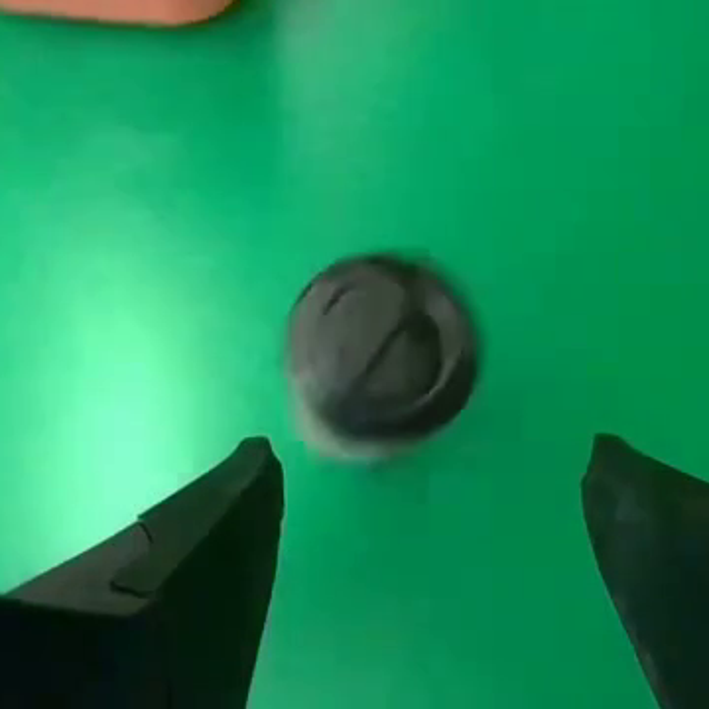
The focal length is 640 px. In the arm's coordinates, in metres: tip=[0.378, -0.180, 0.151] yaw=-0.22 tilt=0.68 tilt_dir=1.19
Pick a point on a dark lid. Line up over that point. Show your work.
Dark lid: pixel (381, 347)
Going straight down, the gripper lands at: (355, 526)
Offset right in the image ~ -0.006 m (measured parallel to the ground, though from here the point appears right of the landing spot)
Offset up in the image ~ 0.028 m
Image right, in the arm's axes = (cos(yaw), sin(yaw)) = (cos(-0.22), sin(-0.22)) = (0.976, -0.218)
Image up, in the arm's axes = (-sin(yaw), cos(yaw)) = (0.218, 0.976)
Move = offset right * image right + offset up * image up = -0.006 * (0.976, -0.218) + 0.028 * (0.218, 0.976) = (0.000, 0.029) m
Goal = tip + move = (0.378, -0.180) + (0.000, 0.029) = (0.378, -0.151) m
Length of the move = sqrt(0.000**2 + 0.029**2) = 0.029 m
Lined up before the move (within 0.02 m)? 0.029 >= 0.02, so no
